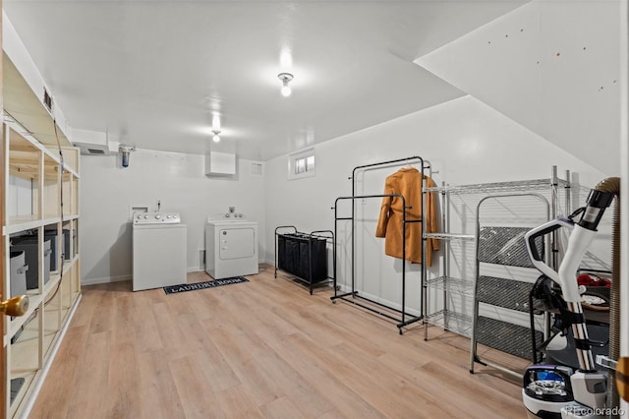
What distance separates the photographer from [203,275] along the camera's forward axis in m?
4.79

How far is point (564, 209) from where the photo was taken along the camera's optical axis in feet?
6.49

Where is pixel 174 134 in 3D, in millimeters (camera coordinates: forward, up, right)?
(3824, 994, -1852)

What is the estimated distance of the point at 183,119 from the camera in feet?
10.6

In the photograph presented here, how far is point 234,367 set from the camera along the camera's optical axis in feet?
6.80

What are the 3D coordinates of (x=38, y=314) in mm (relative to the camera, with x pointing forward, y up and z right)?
(1821, -659, -1736)

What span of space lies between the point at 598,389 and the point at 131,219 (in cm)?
530

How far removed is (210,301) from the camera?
137 inches

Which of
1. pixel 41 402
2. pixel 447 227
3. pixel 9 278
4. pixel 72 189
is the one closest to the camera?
pixel 9 278

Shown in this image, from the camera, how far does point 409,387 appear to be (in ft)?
6.01

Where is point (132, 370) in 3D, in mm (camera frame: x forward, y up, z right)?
(2035, -1131, -1283)

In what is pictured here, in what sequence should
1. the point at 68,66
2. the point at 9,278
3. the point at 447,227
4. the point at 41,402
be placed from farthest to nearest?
the point at 447,227 > the point at 68,66 > the point at 41,402 > the point at 9,278

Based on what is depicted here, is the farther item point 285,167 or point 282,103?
point 285,167

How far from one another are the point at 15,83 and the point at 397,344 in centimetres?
318

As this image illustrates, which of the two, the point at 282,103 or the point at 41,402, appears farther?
the point at 282,103

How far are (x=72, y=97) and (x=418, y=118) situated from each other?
10.6 feet

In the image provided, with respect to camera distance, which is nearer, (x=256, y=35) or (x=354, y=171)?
(x=256, y=35)

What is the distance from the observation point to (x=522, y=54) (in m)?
1.55

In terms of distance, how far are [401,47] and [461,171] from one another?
1.30 m

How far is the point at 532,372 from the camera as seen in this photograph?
40.9 inches

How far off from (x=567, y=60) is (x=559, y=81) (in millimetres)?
102

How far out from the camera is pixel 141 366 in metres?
2.09

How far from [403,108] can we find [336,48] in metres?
1.28
